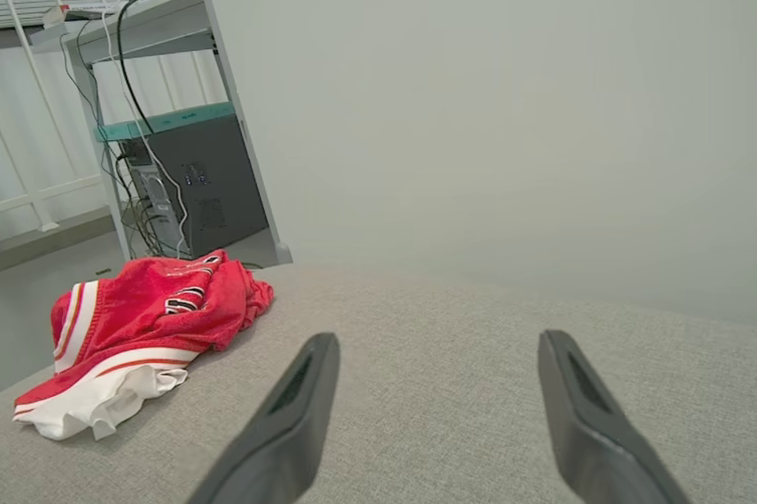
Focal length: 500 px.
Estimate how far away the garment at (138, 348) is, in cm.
39.3
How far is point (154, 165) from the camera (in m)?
1.44
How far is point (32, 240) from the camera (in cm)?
158.1
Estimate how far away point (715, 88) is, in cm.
53.3
